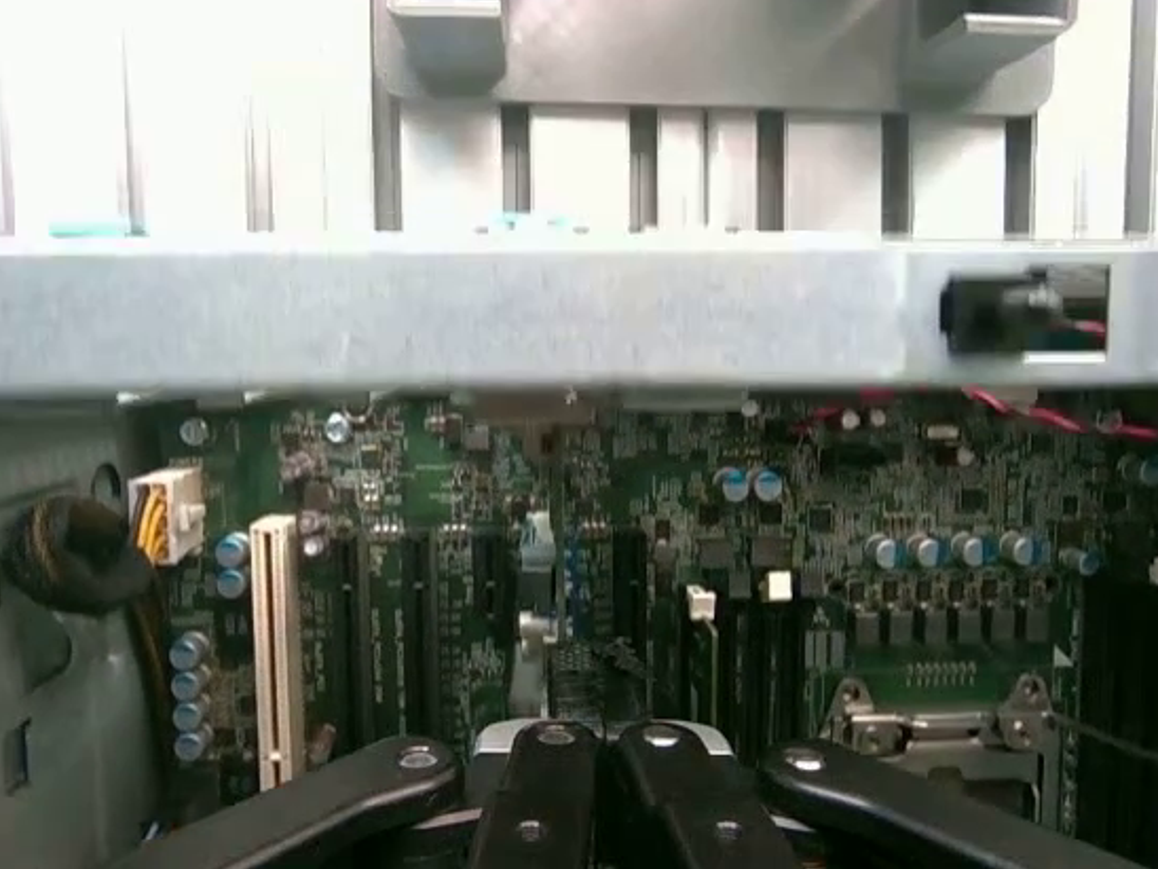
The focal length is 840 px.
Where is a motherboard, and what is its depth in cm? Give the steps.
Position in the image: (854, 569)
Endpoints: (171, 583), (1079, 613)
Size in pixels = √((1079 − 171)² + (613 − 583)²) = 908 px
Actual size ≈ 27.3 cm
Depth = focal length × actual size ÷ size in pixels = 840 × 27.3 ÷ 908 = 25.3 cm
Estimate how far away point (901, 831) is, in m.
0.087
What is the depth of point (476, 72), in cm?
24.7
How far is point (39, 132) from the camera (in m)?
0.250
